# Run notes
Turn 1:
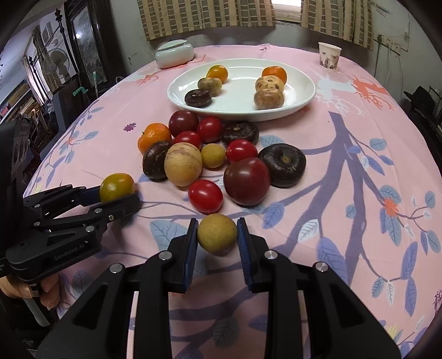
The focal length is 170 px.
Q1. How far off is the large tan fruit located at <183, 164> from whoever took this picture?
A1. 14.7 cm.

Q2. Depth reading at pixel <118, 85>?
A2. 42.7 cm.

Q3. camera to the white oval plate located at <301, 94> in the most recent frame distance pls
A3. 23.5 cm.

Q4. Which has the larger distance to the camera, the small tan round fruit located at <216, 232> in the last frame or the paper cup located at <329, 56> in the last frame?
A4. The paper cup.

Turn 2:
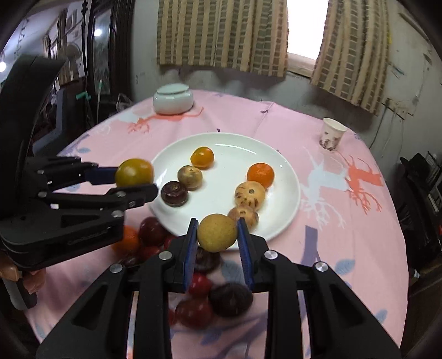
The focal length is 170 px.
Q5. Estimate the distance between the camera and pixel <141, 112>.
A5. 51.5 cm.

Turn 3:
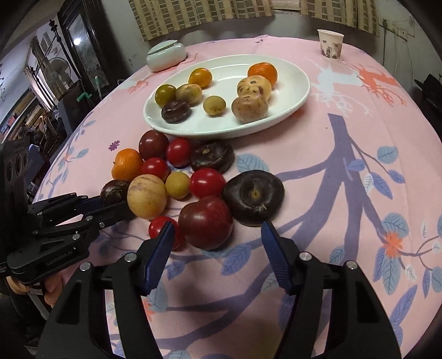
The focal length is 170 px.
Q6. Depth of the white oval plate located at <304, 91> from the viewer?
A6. 17.4 cm.

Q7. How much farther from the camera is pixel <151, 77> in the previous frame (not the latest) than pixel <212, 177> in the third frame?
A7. 104.0 cm.

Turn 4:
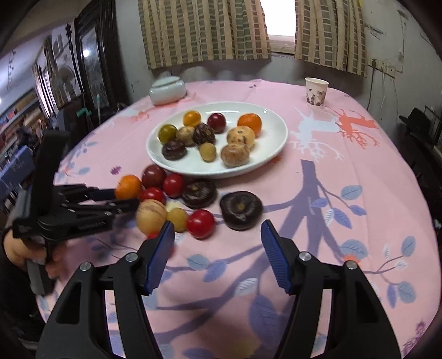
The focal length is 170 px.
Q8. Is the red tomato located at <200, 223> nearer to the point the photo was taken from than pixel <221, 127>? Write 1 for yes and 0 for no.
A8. 1

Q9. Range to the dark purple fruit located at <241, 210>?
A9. 17.9 cm.

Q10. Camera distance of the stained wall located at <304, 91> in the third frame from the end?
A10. 85.4 cm.

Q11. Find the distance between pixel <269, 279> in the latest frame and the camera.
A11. 13.8 cm.

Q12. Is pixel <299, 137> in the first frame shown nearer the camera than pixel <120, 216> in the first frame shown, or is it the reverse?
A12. Pixel <120, 216> in the first frame shown.

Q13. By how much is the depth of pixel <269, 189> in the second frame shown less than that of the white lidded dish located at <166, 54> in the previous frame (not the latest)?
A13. 11.1 cm.

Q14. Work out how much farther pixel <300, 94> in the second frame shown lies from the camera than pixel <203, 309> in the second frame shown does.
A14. 74.5 cm.

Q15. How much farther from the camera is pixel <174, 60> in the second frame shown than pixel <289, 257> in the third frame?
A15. 86.7 cm.

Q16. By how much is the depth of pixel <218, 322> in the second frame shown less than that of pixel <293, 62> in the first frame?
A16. 22.6 cm.

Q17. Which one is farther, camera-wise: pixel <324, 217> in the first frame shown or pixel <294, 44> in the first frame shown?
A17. Pixel <294, 44> in the first frame shown.

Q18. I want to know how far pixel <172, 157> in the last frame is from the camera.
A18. 27.0 cm.

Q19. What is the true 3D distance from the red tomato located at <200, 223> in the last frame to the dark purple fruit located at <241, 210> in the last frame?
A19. 4.5 cm.

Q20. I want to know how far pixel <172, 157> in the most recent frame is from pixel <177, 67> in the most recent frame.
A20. 118.9 cm.

